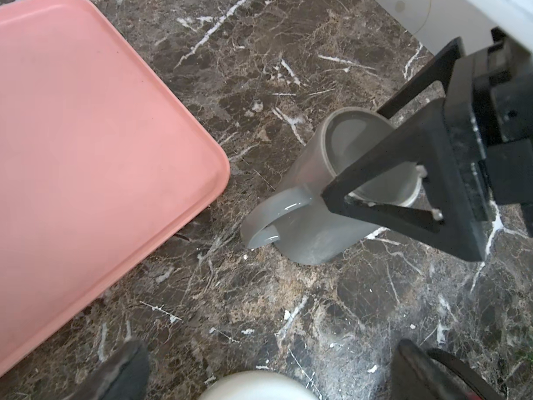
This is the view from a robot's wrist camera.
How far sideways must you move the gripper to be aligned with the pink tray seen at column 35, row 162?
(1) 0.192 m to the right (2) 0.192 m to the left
2

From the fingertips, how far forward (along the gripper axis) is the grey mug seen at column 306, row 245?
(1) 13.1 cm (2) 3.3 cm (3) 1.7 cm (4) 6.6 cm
1

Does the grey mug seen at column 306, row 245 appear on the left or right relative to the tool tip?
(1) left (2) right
2

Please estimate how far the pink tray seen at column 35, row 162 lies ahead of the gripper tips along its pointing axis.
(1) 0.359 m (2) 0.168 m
2

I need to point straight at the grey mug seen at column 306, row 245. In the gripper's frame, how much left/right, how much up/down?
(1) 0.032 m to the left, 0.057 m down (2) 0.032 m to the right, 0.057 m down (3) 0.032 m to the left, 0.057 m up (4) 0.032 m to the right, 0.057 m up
2

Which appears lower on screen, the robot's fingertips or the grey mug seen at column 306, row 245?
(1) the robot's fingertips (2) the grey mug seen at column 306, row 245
1

